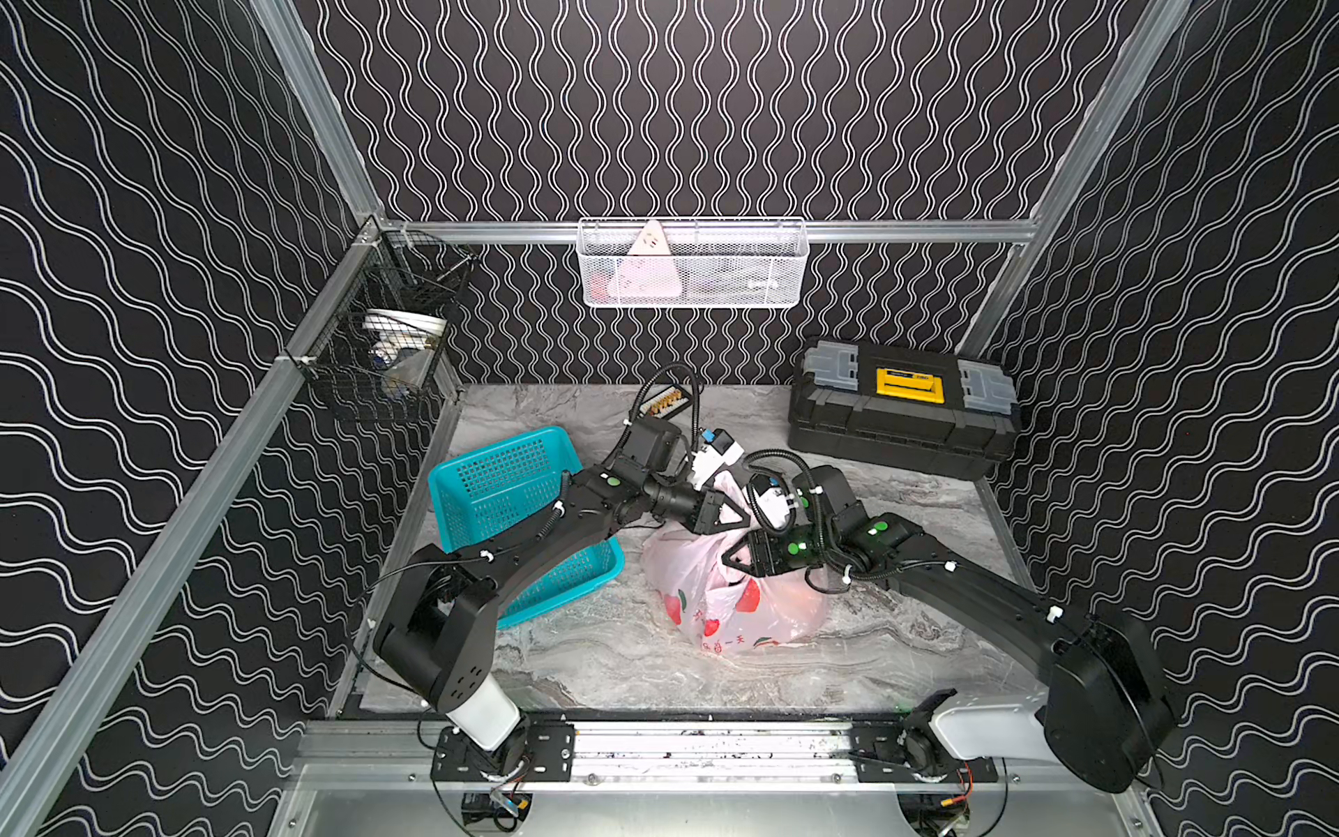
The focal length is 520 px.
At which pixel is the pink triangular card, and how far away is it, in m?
(632, 277), 0.889 m
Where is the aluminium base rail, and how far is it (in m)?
(648, 755), 0.769 m
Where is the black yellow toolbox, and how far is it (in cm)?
(968, 406), 95.2 cm
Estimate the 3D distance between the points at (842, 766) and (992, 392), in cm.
69.8
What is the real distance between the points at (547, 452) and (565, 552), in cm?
49.5
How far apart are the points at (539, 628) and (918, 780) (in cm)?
61.1
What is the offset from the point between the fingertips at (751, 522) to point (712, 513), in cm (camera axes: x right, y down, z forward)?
-6.0, -1.8, -3.9
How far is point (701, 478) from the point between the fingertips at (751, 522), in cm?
10.8
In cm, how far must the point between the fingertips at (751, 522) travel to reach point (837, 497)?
14.9
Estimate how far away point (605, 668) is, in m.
0.840
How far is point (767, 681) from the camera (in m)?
0.826
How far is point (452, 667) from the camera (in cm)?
44.3
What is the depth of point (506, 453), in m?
1.006
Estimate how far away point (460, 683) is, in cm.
46.2
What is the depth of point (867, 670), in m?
0.839
